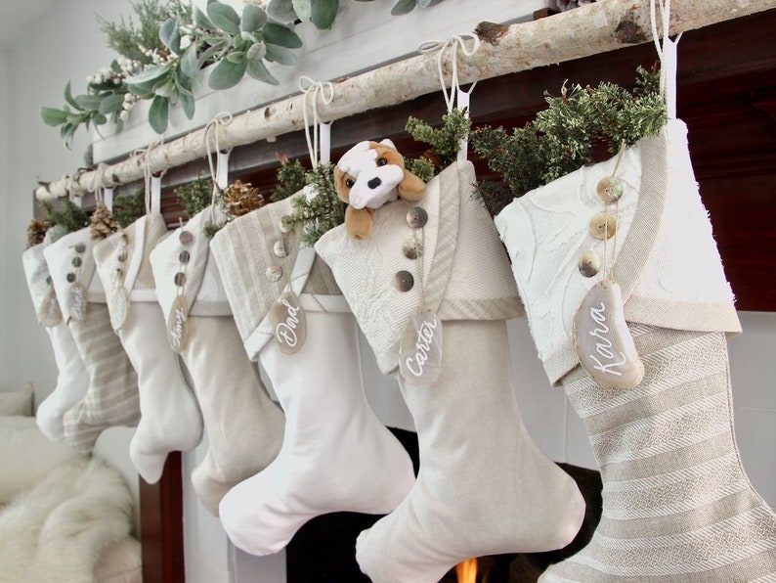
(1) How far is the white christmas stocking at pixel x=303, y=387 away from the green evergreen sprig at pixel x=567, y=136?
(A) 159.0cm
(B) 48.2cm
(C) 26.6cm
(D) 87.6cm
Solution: (B)
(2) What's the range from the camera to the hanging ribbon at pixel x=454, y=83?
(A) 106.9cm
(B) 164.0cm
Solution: (A)
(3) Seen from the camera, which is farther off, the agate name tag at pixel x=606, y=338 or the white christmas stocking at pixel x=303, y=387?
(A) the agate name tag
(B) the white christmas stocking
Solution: (B)
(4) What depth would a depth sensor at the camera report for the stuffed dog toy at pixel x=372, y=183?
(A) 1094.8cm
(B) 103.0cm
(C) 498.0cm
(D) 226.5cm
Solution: (B)
